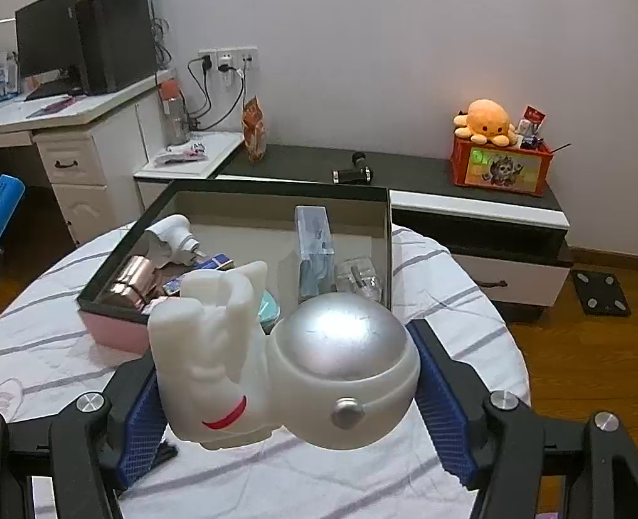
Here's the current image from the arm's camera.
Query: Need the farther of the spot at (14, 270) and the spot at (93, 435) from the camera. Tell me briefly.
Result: It's the spot at (14, 270).
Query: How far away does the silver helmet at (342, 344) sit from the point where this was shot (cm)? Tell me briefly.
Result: That's 9 centimetres.
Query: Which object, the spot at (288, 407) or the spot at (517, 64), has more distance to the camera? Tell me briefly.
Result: The spot at (517, 64) is the farther one.
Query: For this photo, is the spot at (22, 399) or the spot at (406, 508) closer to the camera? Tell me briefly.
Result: the spot at (406, 508)
